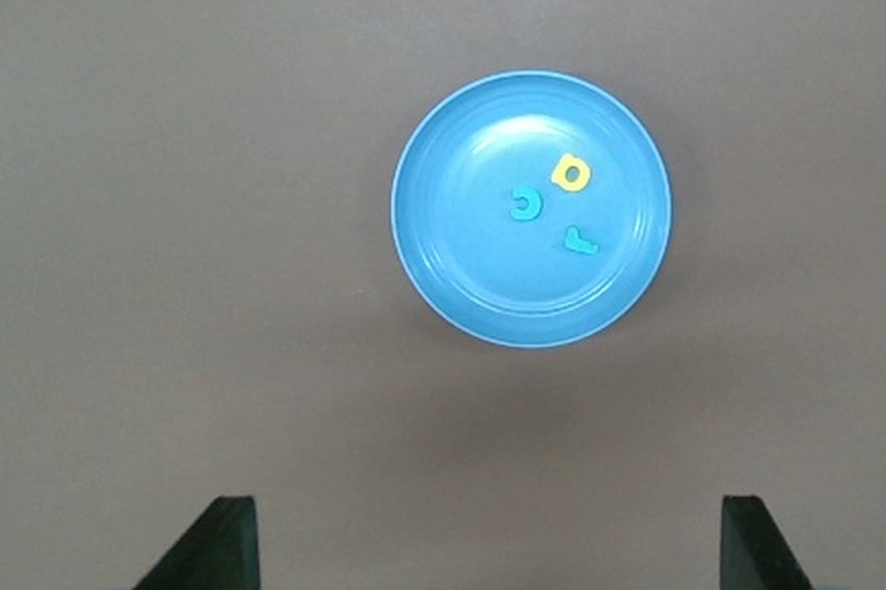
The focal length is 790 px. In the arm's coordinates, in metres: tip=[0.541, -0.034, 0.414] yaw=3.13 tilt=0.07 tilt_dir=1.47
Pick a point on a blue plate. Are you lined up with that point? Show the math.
Blue plate: at (532, 191)
Spot straight below the gripper: (531, 213)
Error right in the image ≈ 0.001 m
Error up in the image ≈ 0.015 m
Image right, in the arm's axes = (cos(yaw), sin(yaw)) = (cos(3.13), sin(3.13)) = (-1.000, 0.012)
Image up, in the arm's axes = (-sin(yaw), cos(yaw)) = (-0.012, -1.000)
Move = error right × image right + error up × image up = 0.001 × (-1.000, 0.012) + 0.015 × (-0.012, -1.000) = (-0.001, -0.015) m
Goal = tip + move = (0.541, -0.034) + (-0.001, -0.015) = (0.540, -0.049) m
Distance to move = √((-0.001)² + (-0.015)²) = 0.015 m
Lined up (within 0.02 m)? 0.015 < 0.02, so yes
